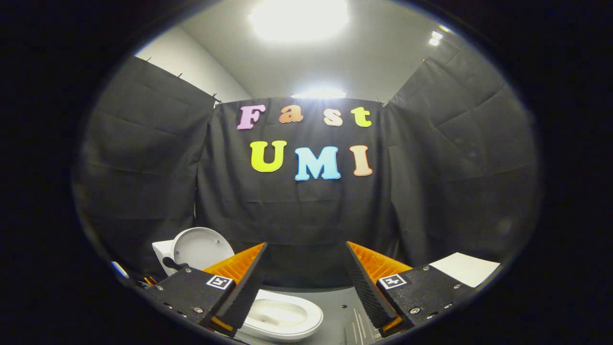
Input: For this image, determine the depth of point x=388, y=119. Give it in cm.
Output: approx. 122.8cm
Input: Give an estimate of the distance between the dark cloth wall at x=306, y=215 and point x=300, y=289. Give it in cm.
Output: approx. 72.9cm
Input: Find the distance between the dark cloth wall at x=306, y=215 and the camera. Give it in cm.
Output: approx. 106.3cm
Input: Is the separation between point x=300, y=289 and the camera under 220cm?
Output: yep
